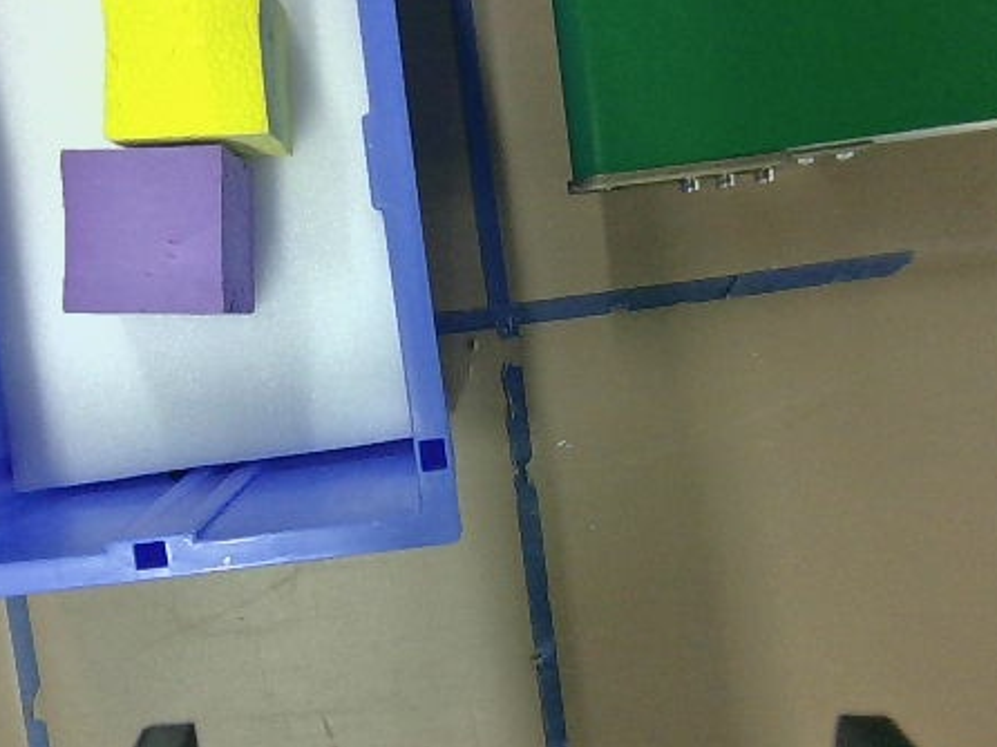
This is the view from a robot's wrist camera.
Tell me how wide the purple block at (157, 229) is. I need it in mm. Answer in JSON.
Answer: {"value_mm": 73}
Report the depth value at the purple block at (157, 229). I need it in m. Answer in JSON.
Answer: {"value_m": 0.372}
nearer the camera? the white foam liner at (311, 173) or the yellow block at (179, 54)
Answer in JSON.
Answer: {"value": "yellow block"}
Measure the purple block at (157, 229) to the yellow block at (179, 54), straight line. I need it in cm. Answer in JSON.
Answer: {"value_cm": 6.2}
